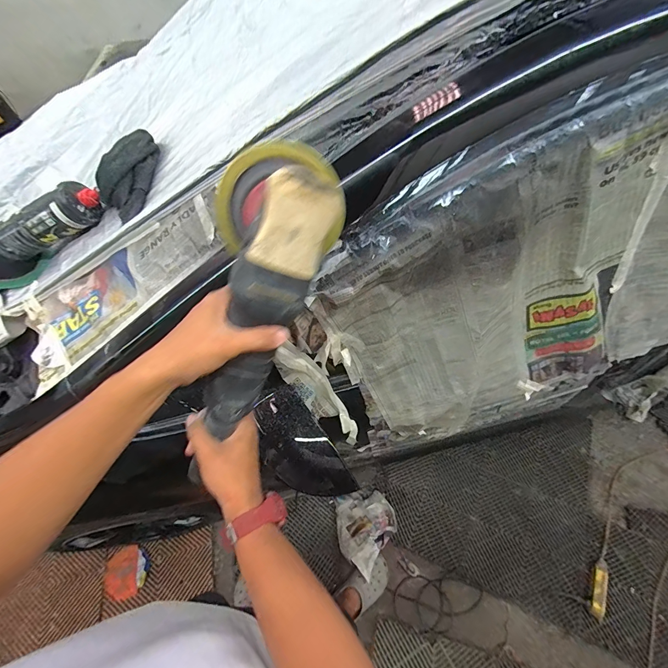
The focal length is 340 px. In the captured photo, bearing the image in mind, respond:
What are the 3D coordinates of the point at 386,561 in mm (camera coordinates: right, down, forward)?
(199, 851, 1281)

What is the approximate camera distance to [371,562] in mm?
1225

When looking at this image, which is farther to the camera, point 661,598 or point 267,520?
point 661,598

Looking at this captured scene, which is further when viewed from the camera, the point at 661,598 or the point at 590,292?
the point at 661,598

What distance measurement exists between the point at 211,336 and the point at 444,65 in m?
0.437

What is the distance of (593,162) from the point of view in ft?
1.423

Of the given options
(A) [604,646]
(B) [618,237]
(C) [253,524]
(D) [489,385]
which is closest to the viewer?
(C) [253,524]

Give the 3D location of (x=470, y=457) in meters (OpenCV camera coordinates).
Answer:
(0.591, 0.533, 1.469)

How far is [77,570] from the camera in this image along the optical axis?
125.8cm

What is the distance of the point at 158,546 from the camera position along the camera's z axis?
1325 mm

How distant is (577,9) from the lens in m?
0.404

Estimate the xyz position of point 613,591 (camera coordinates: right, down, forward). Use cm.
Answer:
(100.2, 92.1, 121.5)

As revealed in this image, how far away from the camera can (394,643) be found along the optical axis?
1179mm

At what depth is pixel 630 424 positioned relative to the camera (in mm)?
1450

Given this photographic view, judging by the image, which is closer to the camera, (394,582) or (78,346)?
(78,346)

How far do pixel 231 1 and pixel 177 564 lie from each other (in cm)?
177.6

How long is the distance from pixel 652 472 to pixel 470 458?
70.9 centimetres

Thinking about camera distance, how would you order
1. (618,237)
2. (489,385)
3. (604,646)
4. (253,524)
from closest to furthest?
(253,524) < (618,237) < (489,385) < (604,646)

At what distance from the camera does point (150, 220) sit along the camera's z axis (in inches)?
22.36

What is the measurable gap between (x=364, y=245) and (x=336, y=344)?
0.597 feet

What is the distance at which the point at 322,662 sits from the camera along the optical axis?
1.075 ft

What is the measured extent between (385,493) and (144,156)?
1.368m

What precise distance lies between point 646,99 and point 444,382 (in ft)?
1.597
